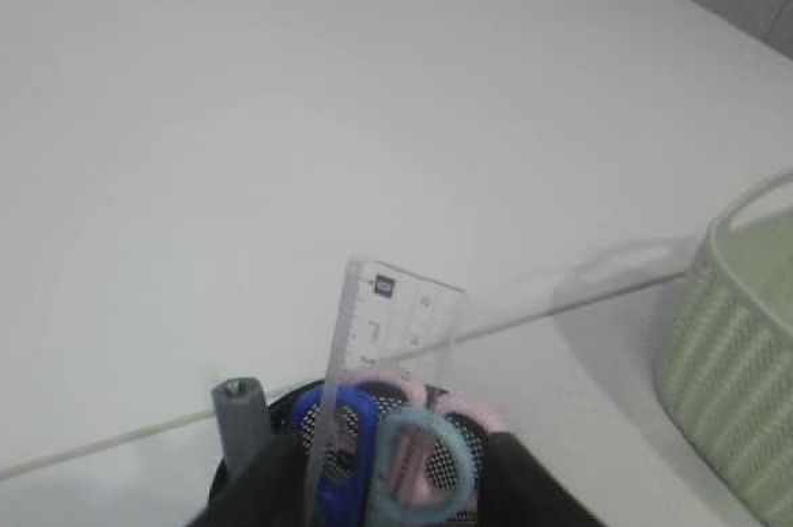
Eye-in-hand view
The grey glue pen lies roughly 45mm from the fingertips.
